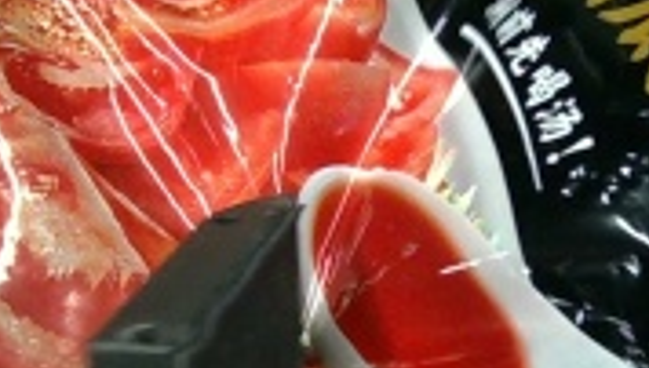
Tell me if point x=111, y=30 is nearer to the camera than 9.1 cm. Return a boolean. False
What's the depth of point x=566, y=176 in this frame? 9.9 cm
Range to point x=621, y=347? 8.9 cm
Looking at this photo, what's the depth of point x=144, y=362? 5.9 cm
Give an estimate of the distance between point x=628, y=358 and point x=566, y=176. 2.5 cm
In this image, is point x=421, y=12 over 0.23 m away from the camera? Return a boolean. False
